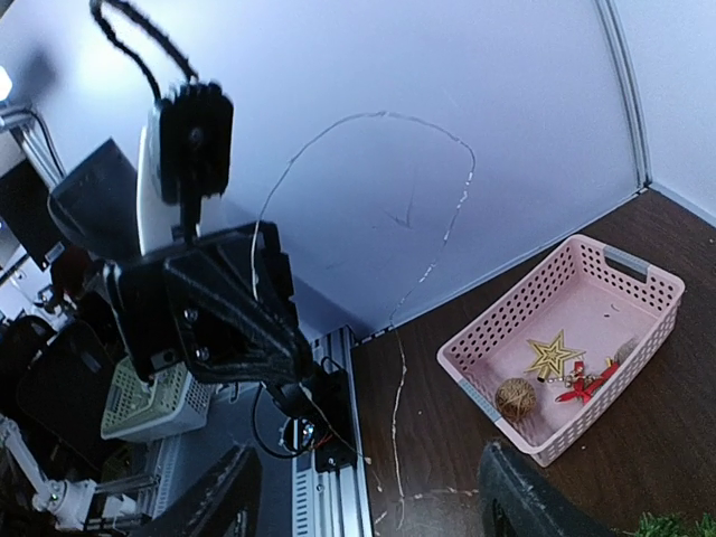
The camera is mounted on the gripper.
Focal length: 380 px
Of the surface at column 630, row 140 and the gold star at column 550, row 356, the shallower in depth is the gold star at column 550, row 356.
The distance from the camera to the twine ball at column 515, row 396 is 16.7 inches.
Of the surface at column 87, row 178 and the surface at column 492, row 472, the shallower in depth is the surface at column 492, row 472.
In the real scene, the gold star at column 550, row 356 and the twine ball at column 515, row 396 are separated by 4.1 inches, point to point.
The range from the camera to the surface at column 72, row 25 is 16.0 inches.
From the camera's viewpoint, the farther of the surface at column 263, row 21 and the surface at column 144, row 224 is the surface at column 263, row 21.
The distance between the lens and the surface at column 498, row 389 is 17.7 inches.
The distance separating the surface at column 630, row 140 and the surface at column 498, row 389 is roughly 23.1 inches.
